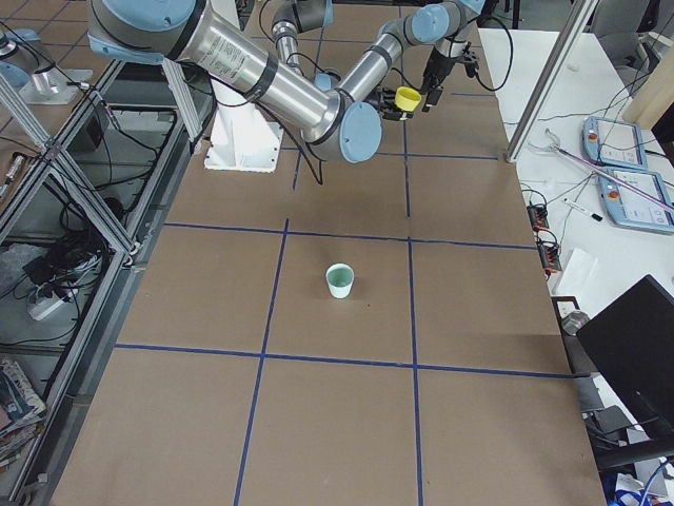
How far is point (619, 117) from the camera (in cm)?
173.4
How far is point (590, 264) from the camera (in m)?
1.295
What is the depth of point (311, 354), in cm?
102.3
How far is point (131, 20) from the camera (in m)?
0.536
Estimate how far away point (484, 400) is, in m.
0.958
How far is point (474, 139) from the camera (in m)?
1.514
